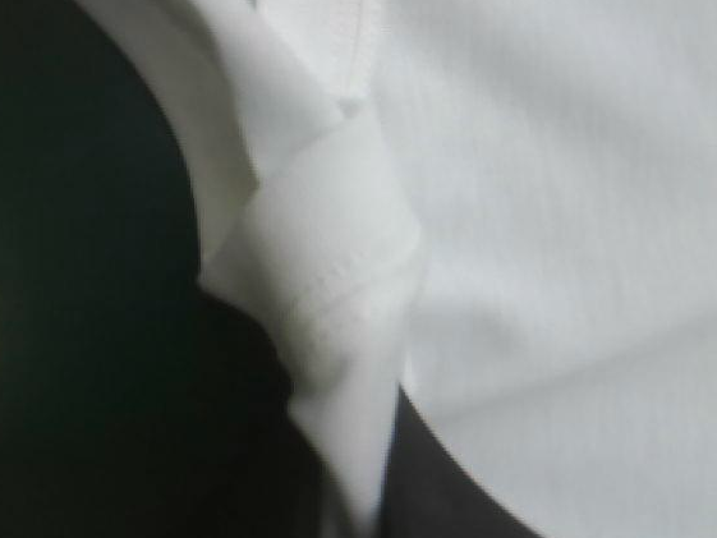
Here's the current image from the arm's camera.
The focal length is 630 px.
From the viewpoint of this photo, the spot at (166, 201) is 0.12 metres away.
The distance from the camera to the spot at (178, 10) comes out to 0.11 metres.
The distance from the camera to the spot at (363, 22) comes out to 0.12 metres.
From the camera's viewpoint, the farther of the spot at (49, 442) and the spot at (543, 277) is the spot at (543, 277).
